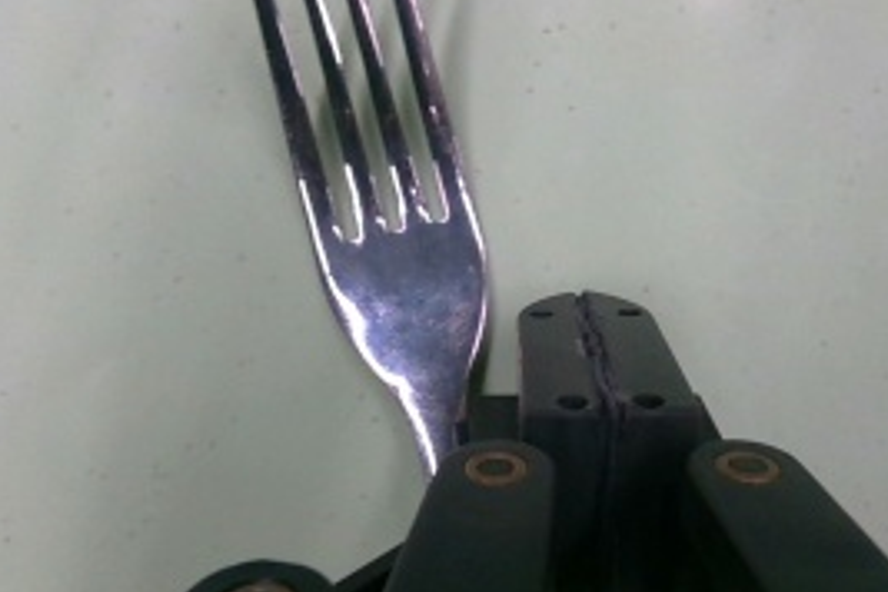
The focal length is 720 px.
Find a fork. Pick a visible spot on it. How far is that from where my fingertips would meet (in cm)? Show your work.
Where the fingertips would meet: pixel (593, 399), depth ~ 11.2 cm
Fork: pixel (397, 254), depth ~ 10.9 cm
Forward = object depth - fingertip depth = 10.9 - 11.2 = -0.3 cm
Right of the fingertips ~ -3.0 cm
Down from the fingertips ~ -2.2 cm
Distance = sqrt(forward**2 + right**2 + down**2) = sqrt((-0.3)**2 + (-3.0)**2 + (-2.2)**2) = 3.7 cm
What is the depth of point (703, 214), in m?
0.113
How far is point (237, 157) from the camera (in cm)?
10.8
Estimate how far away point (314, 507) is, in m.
0.109
